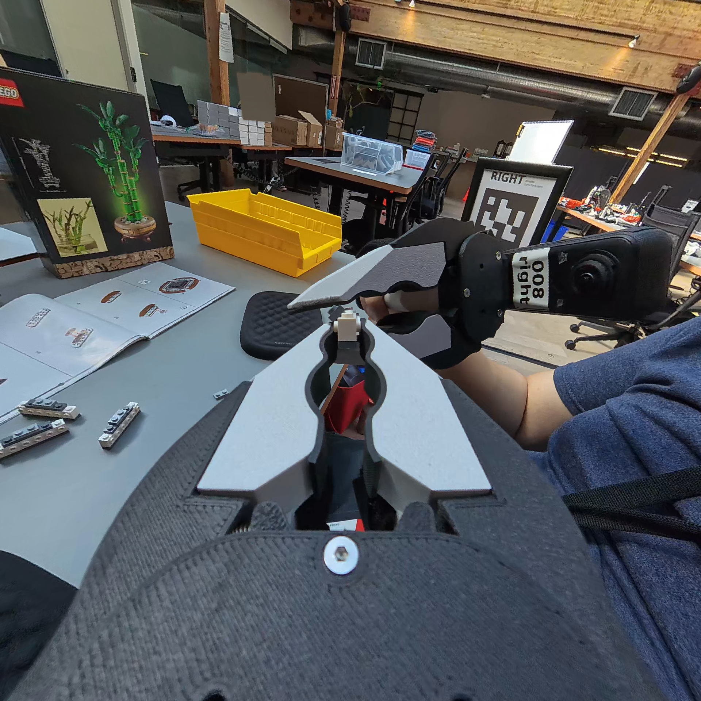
Pixel [524, 15] is how far from the camera?
A. 10755 mm
B. 4981 mm
-> B.
Depth of pixel [633, 432] from the viewer?
A. 215 mm
B. 2277 mm
C. 1037 mm
D. 472 mm
-> A.
Pixel [414, 350] — depth?
A. 350 mm
B. 89 mm
C. 177 mm
-> C.
Along the viewing direction, how far away is pixel [246, 503]?
A. 18 mm
B. 117 mm
C. 34 mm
D. 63 mm
-> D.
Compute the depth of pixel [83, 113] in camera coordinates.
A. 624 mm
B. 418 mm
-> B.
what is distance of pixel [565, 23] to the camera
A. 4930 mm
B. 9665 mm
-> A.
Estimate how far from the lens pixel [508, 471] is.
A. 128 mm
B. 19 mm
C. 36 mm
D. 68 mm
-> D.
Report the point-to-point distance between pixel [524, 15] and pixel [633, 432].
A. 27445 mm
B. 12011 mm
C. 7946 mm
D. 18156 mm
-> C.
